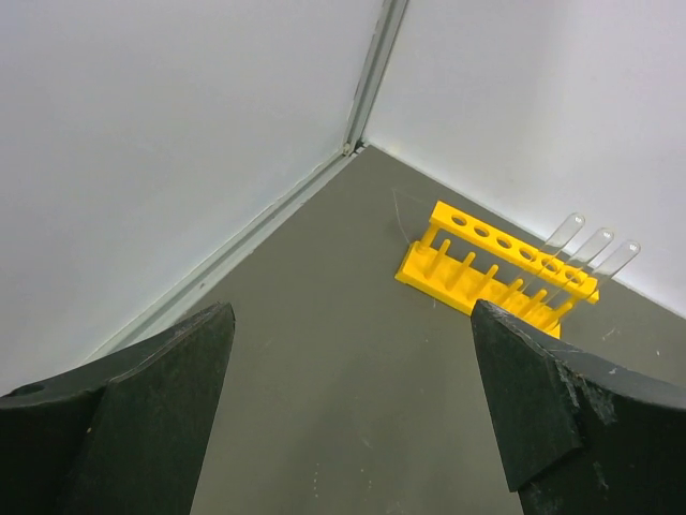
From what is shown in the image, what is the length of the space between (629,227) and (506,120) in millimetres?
268

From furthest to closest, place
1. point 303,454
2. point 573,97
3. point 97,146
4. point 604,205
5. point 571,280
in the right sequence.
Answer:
point 604,205, point 573,97, point 571,280, point 303,454, point 97,146

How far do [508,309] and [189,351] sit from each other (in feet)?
1.700

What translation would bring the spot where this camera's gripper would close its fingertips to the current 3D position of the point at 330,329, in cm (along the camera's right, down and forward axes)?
(-2.2, 6.4, 33.5)

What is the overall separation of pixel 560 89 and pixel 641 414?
0.679m

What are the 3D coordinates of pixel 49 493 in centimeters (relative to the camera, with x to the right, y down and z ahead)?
(-4.7, 3.7, 6.5)

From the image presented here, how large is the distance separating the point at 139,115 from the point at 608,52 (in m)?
0.600

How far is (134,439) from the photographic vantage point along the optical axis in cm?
8.4

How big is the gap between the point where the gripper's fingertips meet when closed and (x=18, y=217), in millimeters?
264

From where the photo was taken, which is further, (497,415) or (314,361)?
(314,361)

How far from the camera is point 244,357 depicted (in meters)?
0.432

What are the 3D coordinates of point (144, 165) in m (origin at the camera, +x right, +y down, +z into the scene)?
(-0.177, -0.080, 0.361)

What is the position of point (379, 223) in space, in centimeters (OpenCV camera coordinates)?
(4.7, -5.2, 63.4)

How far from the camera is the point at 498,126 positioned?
2.251 ft

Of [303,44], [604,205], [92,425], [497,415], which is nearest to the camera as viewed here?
[92,425]

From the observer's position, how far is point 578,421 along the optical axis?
7.9 centimetres

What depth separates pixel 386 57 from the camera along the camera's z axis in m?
0.695

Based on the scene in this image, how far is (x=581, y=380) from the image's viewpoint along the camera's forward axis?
80mm

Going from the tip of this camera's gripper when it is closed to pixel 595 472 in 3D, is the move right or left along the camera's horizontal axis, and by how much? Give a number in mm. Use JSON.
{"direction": "right", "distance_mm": 43}

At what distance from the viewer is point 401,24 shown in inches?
26.28

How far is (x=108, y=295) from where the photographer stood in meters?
0.407

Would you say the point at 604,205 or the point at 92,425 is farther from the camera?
the point at 604,205

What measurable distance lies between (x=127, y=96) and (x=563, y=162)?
630 mm

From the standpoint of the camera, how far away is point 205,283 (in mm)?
490

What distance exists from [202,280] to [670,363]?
0.668 m

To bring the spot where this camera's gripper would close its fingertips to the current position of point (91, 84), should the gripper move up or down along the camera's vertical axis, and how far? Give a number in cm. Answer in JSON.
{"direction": "up", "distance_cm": 13.6}
